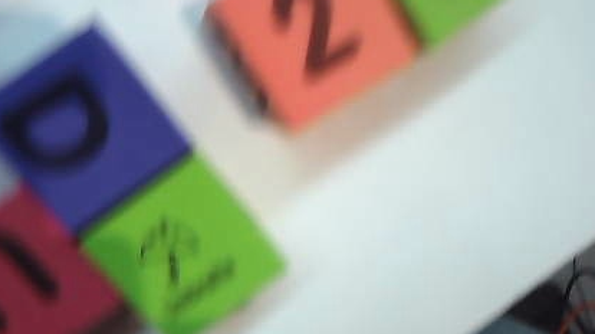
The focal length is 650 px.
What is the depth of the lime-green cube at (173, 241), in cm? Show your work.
Real size ≈ 5.0 cm
Edge pixels: (136, 195), (230, 311)
Apparent size = √((230 - 136)² + (311 - 195)²) = 149 px
Distance from the camera = focal length × real size / apparent size = 650 × 5.0 / 149 = 21.8 cm
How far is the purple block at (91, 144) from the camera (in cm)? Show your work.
Real size ≈ 4.7 cm
Edge pixels: (32, 66), (129, 195)
Apparent size = √((129 - 32)² + (195 - 66)²) = 161 px
Distance from the camera = focal length × real size / apparent size = 650 × 4.7 / 161 = 19.0 cm
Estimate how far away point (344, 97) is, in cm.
21.2
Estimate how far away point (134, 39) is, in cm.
24.5
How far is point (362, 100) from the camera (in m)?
0.263
